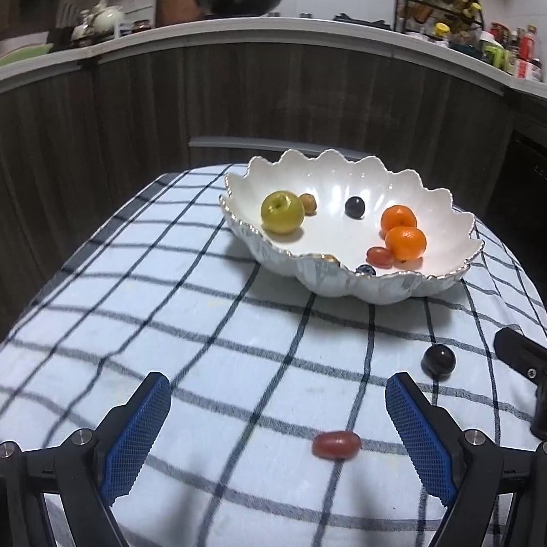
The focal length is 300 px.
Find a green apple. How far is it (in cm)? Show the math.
Position in the image: (282, 208)
Edge pixels: (260, 212), (304, 212)
Apparent span = 304 - 260 = 44 px
Actual span ~ 4.7 cm
Depth = focal length * actual span / apparent span = 300 * 4.7 / 44 = 32.0 cm
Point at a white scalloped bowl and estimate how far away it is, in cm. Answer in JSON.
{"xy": [331, 177], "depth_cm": 40.4}
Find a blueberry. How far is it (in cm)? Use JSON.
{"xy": [438, 362], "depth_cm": 20.8}
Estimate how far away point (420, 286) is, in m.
0.221
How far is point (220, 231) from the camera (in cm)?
35.0
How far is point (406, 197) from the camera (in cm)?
37.4
